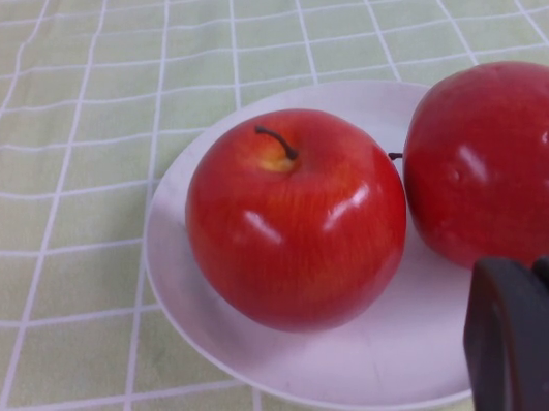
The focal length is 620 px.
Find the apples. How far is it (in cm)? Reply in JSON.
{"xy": [295, 215], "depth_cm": 20.0}
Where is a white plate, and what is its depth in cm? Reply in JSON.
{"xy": [295, 370], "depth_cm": 23.4}
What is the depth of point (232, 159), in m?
0.21
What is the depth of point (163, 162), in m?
0.33
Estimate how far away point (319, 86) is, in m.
0.33
